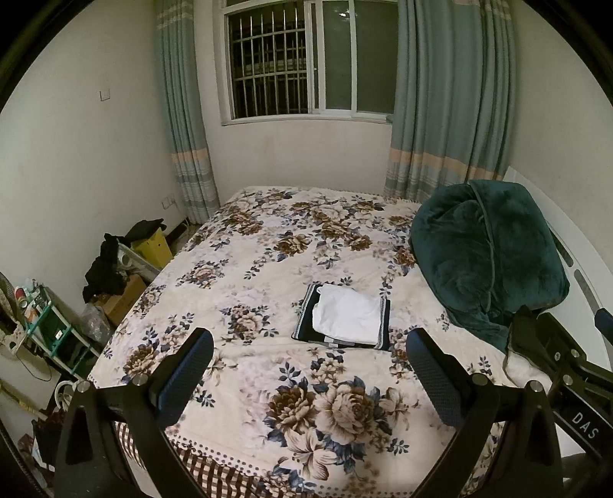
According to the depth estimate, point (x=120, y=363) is 57 centimeters from the camera.
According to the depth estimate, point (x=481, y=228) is 76 centimeters from the camera.
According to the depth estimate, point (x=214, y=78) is 126 centimeters from the camera.
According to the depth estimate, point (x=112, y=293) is 110 centimeters from the camera.
